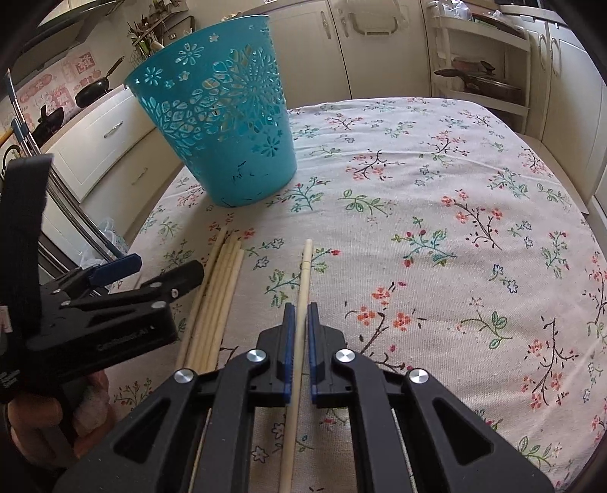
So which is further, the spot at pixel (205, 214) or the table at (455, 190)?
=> spot at pixel (205, 214)
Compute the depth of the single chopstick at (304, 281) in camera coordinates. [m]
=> 0.143
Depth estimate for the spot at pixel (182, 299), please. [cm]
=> 16.2
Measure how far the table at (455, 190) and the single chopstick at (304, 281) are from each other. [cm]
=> 14.4
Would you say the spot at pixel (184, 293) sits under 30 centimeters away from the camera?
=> Yes
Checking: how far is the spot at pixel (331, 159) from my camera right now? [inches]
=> 8.8
